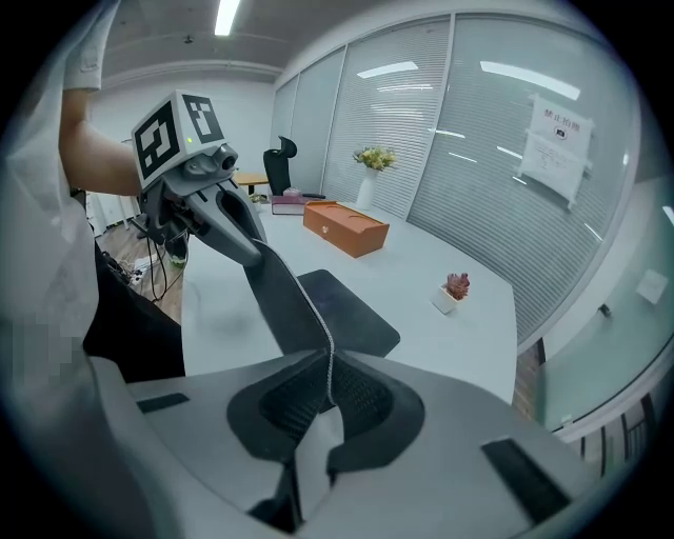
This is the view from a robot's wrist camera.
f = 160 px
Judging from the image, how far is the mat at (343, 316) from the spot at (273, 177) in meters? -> 1.275 m.
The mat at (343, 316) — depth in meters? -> 0.250 m.
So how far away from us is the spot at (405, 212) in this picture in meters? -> 1.010 m.
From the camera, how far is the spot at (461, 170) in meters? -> 0.669 m.
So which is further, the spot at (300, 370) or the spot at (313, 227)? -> The spot at (313, 227).
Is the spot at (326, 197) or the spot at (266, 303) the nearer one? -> The spot at (266, 303).
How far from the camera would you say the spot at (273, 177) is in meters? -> 1.097 m.
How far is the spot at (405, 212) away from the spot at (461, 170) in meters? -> 0.444 m.
